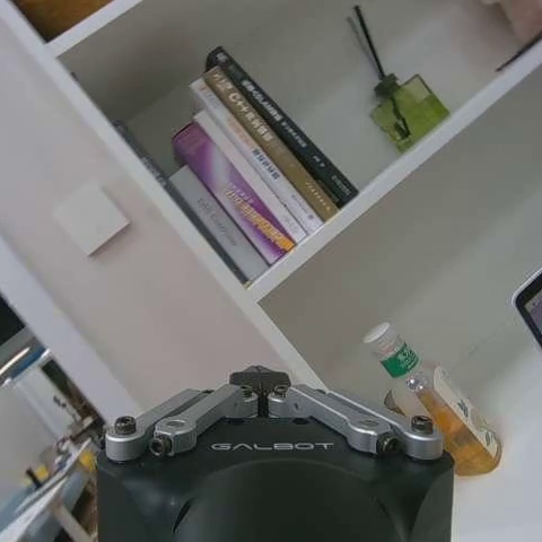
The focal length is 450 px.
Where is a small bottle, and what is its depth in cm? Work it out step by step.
Pixel: (410, 110)
Edge pixels: (380, 127), (427, 87)
Apparent size = sqrt((427 - 380)^2 + (127 - 87)^2) = 62 px
Actual size ≈ 10.0 cm
Depth = focal length * actual size / apparent size = 450 * 10.0 / 62 = 72.6 cm
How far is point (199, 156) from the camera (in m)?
0.56
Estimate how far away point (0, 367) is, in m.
4.56
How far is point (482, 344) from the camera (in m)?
0.76
